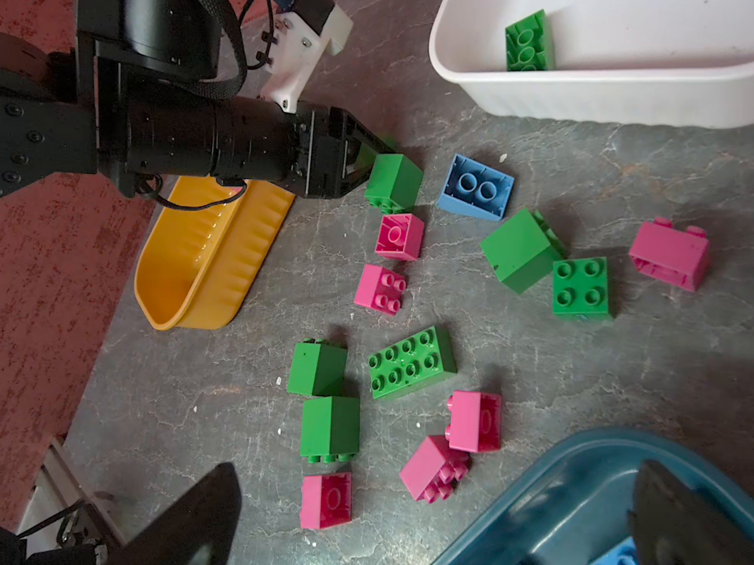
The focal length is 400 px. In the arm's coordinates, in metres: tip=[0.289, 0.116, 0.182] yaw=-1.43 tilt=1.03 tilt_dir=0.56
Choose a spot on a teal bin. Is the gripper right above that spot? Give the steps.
Teal bin: pixel (545, 470)
Spot straight below the gripper: (566, 472)
Error right in the picture ≈ -0.005 m
Error up in the picture ≈ 0.001 m
Picture right, in the arm's axes = (cos(yaw), sin(yaw)) = (cos(-1.43), sin(-1.43)) = (0.140, -0.990)
Picture up, in the arm's axes = (-sin(yaw), cos(yaw)) = (0.990, 0.140)
Move = error right · picture right + error up · picture up = -0.005 · (0.140, -0.990) + 0.001 · (0.990, 0.140) = (0.000, 0.005) m
Target = tip + move = (0.289, 0.116) + (0.000, 0.005) = (0.289, 0.121) m
Length of the move = √(0.000² + 0.005²) = 0.005 m
Lined up (within 0.02 m)? 0.005 < 0.02, so yes
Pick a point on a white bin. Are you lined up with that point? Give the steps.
White bin: pixel (638, 97)
Spot straight below the gripper: (566, 472)
Error right in the picture ≈ 0.065 m
Error up in the picture ≈ 0.175 m
Picture right, in the arm's axes = (cos(yaw), sin(yaw)) = (cos(-1.43), sin(-1.43)) = (0.140, -0.990)
Picture up, in the arm's axes = (-sin(yaw), cos(yaw)) = (0.990, 0.140)
Move = error right · picture right + error up · picture up = 0.065 · (0.140, -0.990) + 0.175 · (0.990, 0.140) = (0.182, -0.040) m
Target = tip + move = (0.289, 0.116) + (0.182, -0.040) = (0.471, 0.076) m
Length of the move = √(0.182² + (-0.040)²) = 0.186 m
Lined up (within 0.02 m)? 0.186 ≥ 0.02, so no
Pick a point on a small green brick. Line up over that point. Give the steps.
Small green brick: pixel (393, 181)
Spot straight below the gripper: (566, 472)
Error right in the picture ≈ -0.119 m
Error up in the picture ≈ 0.203 m
Picture right, in the arm's axes = (cos(yaw), sin(yaw)) = (cos(-1.43), sin(-1.43)) = (0.140, -0.990)
Picture up, in the arm's axes = (-sin(yaw), cos(yaw)) = (0.990, 0.140)
Move = error right · picture right + error up · picture up = -0.119 · (0.140, -0.990) + 0.203 · (0.990, 0.140) = (0.184, 0.146) m
Target = tip + move = (0.289, 0.116) + (0.184, 0.146) = (0.473, 0.262) m
Length of the move = √(0.184² + 0.146²) = 0.235 m
Lined up before the move (within 0.02 m)? 0.235 ≥ 0.02, so no
